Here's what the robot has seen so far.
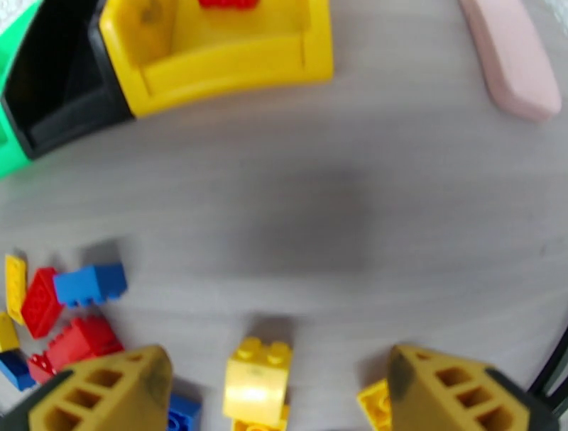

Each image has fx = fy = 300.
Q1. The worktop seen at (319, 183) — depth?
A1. Roughly 168 millimeters from the viewpoint.

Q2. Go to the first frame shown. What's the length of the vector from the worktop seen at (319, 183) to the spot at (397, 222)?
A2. My estimate is 50 millimeters.

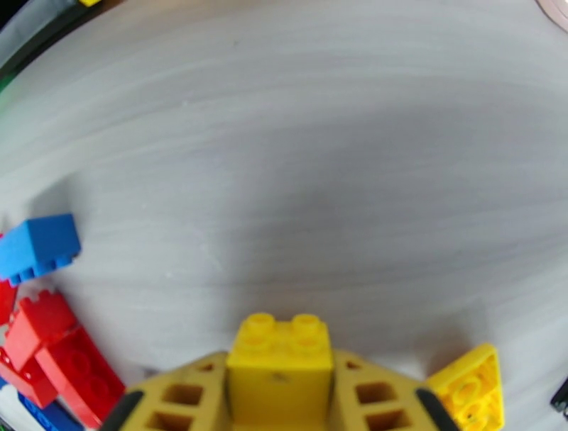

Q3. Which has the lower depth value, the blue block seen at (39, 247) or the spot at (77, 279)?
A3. It looks like the blue block seen at (39, 247) is nearer.

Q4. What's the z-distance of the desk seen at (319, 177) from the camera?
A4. Roughly 101 millimeters from the viewpoint.

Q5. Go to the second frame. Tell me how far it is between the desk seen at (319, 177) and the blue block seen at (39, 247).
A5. Approximately 116 millimeters.

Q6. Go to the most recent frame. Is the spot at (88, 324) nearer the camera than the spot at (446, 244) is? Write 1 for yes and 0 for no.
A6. 0

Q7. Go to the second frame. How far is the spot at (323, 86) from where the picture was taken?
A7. About 98 millimeters.

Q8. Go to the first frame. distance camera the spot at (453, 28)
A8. 164 millimeters or so.

